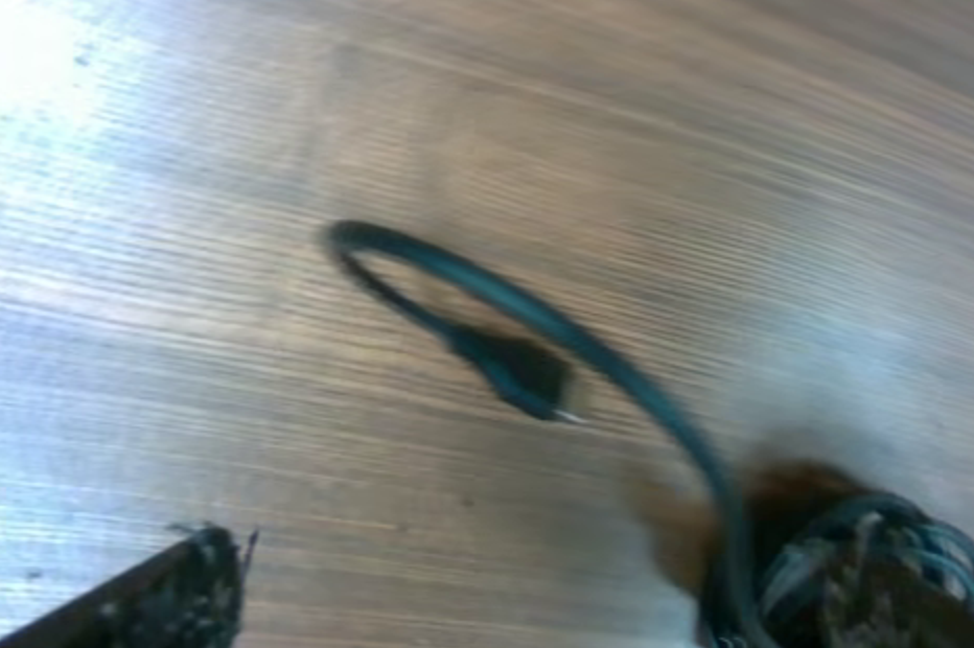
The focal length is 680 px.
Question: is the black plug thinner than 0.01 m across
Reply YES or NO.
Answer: NO

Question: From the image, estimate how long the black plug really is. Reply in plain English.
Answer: I'd put the black plug at 0.047 m.

